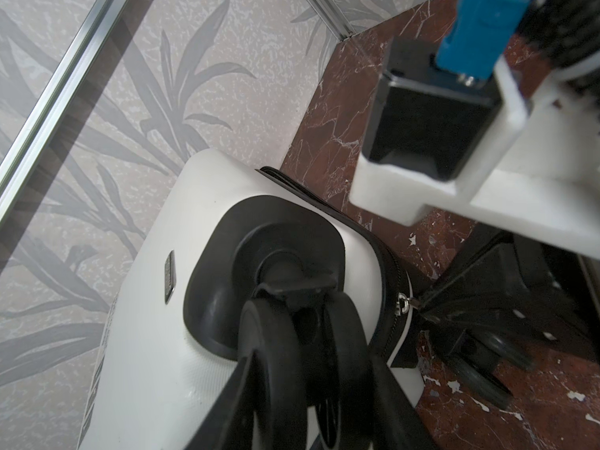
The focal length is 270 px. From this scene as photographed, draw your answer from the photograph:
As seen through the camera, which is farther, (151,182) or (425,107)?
(151,182)

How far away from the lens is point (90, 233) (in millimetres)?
513

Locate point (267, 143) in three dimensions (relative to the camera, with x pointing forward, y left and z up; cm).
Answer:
(66.1, 7.9, 18.8)

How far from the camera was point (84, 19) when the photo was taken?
1.493 ft

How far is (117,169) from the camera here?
0.516 meters

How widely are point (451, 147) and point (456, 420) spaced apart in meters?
0.255

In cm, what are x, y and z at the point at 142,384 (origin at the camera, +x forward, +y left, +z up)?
(17.7, 9.9, -9.5)

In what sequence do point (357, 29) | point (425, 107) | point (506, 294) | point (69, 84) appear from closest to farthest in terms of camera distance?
point (425, 107) → point (506, 294) → point (69, 84) → point (357, 29)

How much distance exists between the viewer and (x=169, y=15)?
51.4 centimetres

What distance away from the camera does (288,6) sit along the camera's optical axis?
2.068 ft

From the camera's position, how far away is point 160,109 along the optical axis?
0.535 meters

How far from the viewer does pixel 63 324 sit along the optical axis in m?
0.515

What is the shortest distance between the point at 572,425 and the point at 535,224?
21.3 centimetres

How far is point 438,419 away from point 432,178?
0.252 metres

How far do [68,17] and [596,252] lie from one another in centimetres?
66.6

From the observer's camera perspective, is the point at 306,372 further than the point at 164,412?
No

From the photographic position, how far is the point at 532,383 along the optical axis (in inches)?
7.74

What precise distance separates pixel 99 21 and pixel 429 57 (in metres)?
0.580

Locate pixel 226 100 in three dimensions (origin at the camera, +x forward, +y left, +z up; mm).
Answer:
(595, 160, 257)

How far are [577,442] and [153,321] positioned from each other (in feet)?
0.989

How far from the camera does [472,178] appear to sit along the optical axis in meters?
0.066

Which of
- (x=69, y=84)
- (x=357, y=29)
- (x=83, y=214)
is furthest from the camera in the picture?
(x=357, y=29)

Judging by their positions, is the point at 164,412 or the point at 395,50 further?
the point at 164,412
